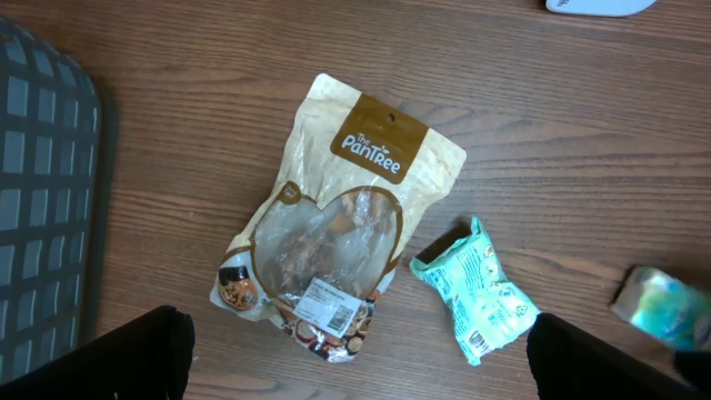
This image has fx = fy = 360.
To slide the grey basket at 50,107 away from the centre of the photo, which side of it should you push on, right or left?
right
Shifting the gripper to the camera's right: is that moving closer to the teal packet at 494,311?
yes
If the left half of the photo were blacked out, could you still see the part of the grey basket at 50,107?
no
